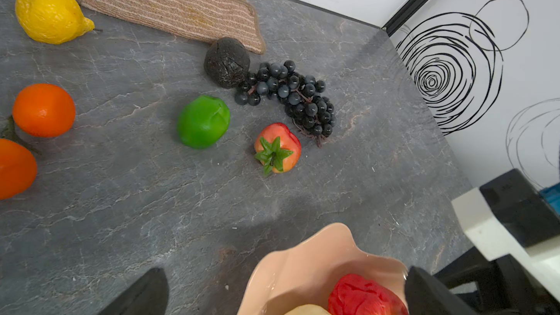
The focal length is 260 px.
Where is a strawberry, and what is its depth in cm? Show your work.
Position in the image: (278, 148)
Edge pixels: (264, 128), (289, 169)
Size in the image = sqrt((289 - 264)^2 + (169 - 128)^2) = 48 px
Physical size ≈ 5.6 cm
Depth = focal length * physical size / size in the image = 260 * 5.6 / 48 = 30.3 cm
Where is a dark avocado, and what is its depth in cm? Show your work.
Position in the image: (227, 62)
Edge pixels: (210, 78), (244, 47)
Size in the image = sqrt((244 - 210)^2 + (78 - 47)^2) = 46 px
Physical size ≈ 5.8 cm
Depth = focal length * physical size / size in the image = 260 * 5.8 / 46 = 32.8 cm
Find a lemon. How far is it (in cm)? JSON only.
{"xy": [49, 11], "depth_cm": 24.0}
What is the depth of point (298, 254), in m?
0.256
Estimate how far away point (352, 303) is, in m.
0.245
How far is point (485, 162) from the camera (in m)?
0.656
